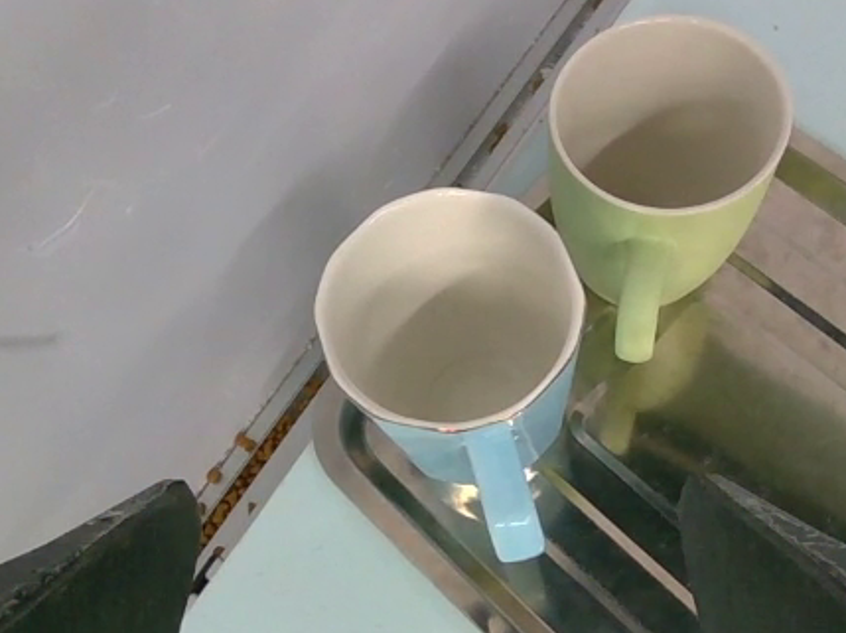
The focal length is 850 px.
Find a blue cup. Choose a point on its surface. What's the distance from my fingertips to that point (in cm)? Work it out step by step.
Where the fingertips would meet: pixel (434, 498), depth ≈ 14.9 cm
Blue cup: pixel (452, 288), depth ≈ 31.9 cm
Forward = object depth − fingertip depth = 31.9 − 14.9 = 17.0 cm
Right of the fingertips ≈ 0.5 cm
Down from the fingertips ≈ -5.7 cm
Straight-line distance = √(forward² + right² + down²) = √(17.0² + 0.5² + (-5.7)²) = 17.9 cm
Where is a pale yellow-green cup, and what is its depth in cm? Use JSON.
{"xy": [673, 97], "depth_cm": 32.5}
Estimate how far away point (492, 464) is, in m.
0.251
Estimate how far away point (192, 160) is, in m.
0.298
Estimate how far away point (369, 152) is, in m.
0.393
